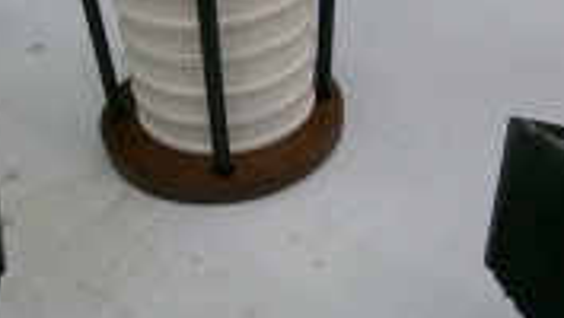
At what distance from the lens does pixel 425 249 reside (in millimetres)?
252

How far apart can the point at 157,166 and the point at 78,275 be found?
0.06 m

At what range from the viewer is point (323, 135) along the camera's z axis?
288mm

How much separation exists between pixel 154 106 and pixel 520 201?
0.19 metres

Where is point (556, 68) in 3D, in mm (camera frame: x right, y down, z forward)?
(124, -41, 339)

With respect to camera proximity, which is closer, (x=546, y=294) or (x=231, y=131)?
(x=546, y=294)

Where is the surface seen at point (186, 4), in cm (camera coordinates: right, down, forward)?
(-3.3, -5.2, 23.7)

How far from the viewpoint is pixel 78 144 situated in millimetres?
307

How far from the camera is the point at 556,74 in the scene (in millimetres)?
335

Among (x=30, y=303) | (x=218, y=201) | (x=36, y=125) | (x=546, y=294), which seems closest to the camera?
(x=546, y=294)

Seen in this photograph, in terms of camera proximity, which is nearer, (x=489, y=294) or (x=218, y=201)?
(x=489, y=294)

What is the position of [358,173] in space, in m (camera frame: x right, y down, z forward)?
(0.030, 0.006, 0.285)

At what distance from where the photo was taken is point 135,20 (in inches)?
9.94

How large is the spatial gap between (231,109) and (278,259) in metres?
0.06

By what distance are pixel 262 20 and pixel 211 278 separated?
93mm

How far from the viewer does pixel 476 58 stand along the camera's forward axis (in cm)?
34.7

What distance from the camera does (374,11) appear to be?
0.39 m

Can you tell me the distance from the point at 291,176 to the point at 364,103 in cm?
6.6

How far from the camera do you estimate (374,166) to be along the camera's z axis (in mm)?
289

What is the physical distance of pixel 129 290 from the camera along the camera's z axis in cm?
23.9

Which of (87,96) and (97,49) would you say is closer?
(97,49)

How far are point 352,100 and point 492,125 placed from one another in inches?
2.39

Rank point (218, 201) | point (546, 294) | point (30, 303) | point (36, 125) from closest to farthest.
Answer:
point (546, 294)
point (30, 303)
point (218, 201)
point (36, 125)
